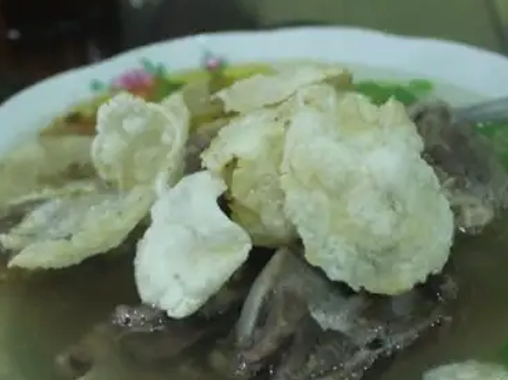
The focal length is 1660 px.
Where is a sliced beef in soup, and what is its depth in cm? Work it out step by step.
Position in the image: (324, 332)
Edges: (230, 360), (453, 299)
Apparent size = √((453 − 230)² + (360 − 299)²) = 231 px
True size ≈ 5.0 cm
Depth = focal length × true size / apparent size = 1660 × 5.0 / 231 = 35.9 cm
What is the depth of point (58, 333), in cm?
38.1
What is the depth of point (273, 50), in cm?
46.4
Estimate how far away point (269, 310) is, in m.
0.359
